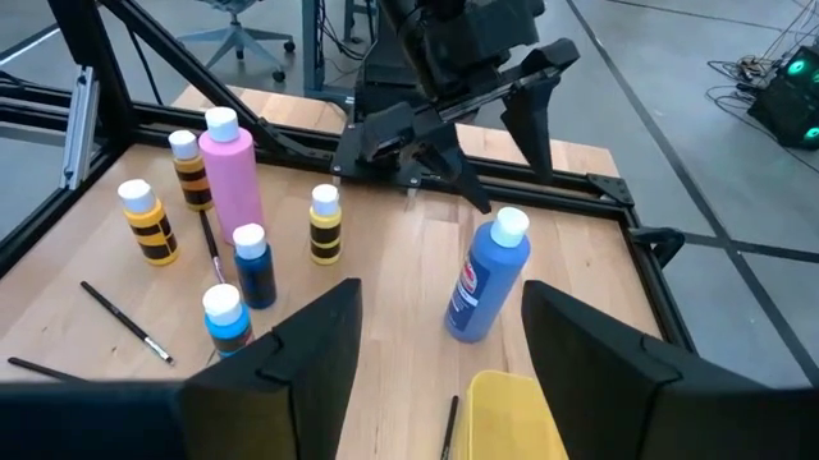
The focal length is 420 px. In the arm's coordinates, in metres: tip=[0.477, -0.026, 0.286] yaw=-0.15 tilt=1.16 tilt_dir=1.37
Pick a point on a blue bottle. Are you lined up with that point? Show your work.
Blue bottle: at (499, 249)
Spot straight below the gripper: below the picture
Gap right in the picture: about 0.085 m
Gap up in the picture: about 0.172 m
Picture right, in the arm's axes = (cos(yaw), sin(yaw)) = (cos(-0.15), sin(-0.15)) = (0.989, -0.149)
Picture up, in the arm's axes = (-sin(yaw), cos(yaw)) = (0.149, 0.989)
Move = gap right * picture right + gap up * picture up = 0.085 * (0.989, -0.149) + 0.172 * (0.149, 0.989) = (0.110, 0.157) m
Goal = tip + move = (0.477, -0.026) + (0.110, 0.157) = (0.587, 0.131) m
Length of the move = sqrt(0.110^2 + 0.157^2) = 0.192 m
Lined up (within 0.02 m)? 0.192 >= 0.02, so no
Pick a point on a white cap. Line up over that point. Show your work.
White cap: at (509, 224)
Spot straight below the gripper: below the picture
Gap right in the picture: about 0.089 m
Gap up in the picture: about 0.179 m
Picture right, in the arm's axes = (cos(yaw), sin(yaw)) = (cos(-0.15), sin(-0.15)) = (0.989, -0.149)
Picture up, in the arm's axes = (-sin(yaw), cos(yaw)) = (0.149, 0.989)
Move = gap right * picture right + gap up * picture up = 0.089 * (0.989, -0.149) + 0.179 * (0.149, 0.989) = (0.115, 0.164) m
Goal = tip + move = (0.477, -0.026) + (0.115, 0.164) = (0.592, 0.138) m
Length of the move = sqrt(0.115^2 + 0.164^2) = 0.200 m
Lined up before moving (within 0.02 m)? 0.200 >= 0.02, so no
